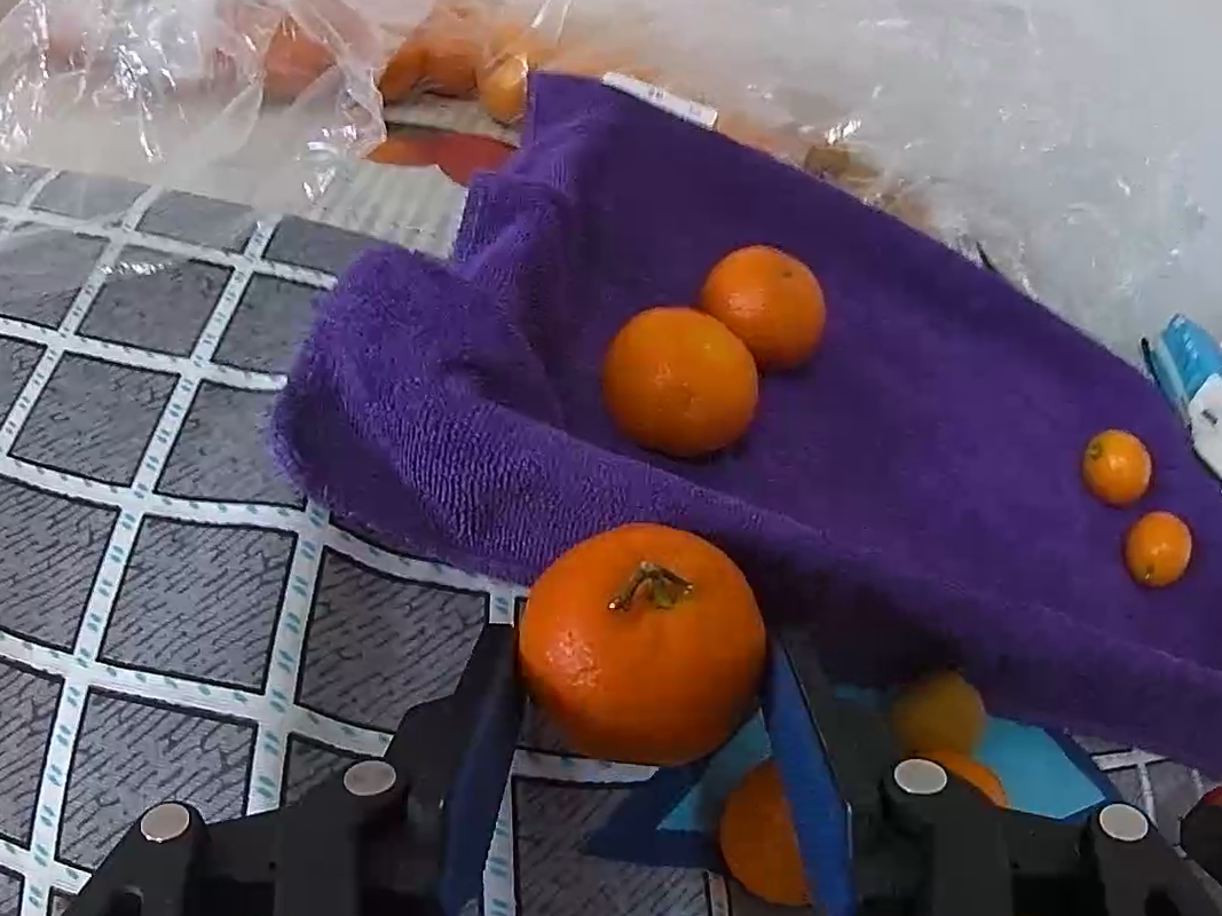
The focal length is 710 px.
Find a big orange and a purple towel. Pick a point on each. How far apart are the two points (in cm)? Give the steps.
Big orange: pixel (641, 640), depth ≈ 10.0 cm
Purple towel: pixel (883, 403), depth ≈ 24.2 cm
Gap in the image plane ≈ 9.8 cm
Depth gap = 24.2 - 10.0 = 14.2 cm
Total distance = sqrt(gap in the image plane^2 + depth gap^2) = sqrt(9.8^2 + 14.2^2) = 17.3 cm
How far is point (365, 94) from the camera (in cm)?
16.7
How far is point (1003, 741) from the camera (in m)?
0.168
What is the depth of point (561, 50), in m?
0.284
